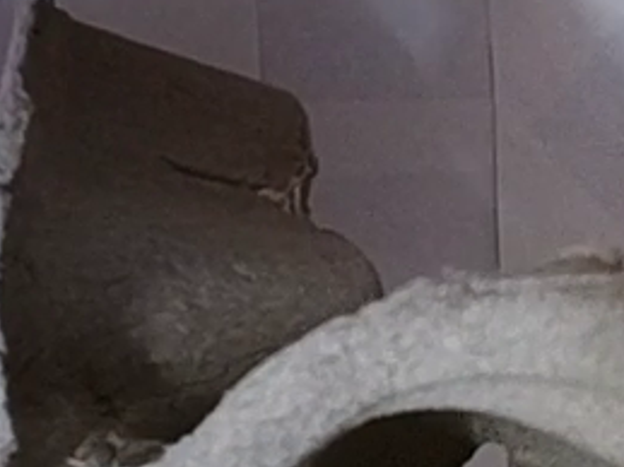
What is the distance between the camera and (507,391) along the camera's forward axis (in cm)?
6.8

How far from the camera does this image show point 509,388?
2.68 inches

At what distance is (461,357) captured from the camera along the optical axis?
0.067 m

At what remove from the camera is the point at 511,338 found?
0.066 meters

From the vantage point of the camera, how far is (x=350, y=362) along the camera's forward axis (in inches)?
2.66
